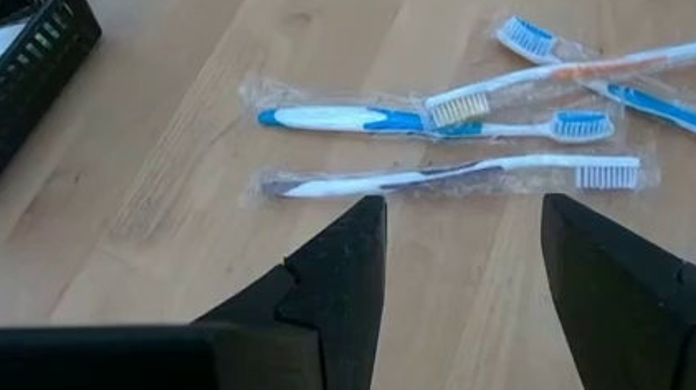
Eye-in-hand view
**Scanning the photo from its right edge to its left, does the centre come before or after the white toothbrush near <602, 172>?**
after

**To bring the white toothbrush near <602, 172> within the gripper's grasp, should the gripper travel toward the camera image's right side?**
yes

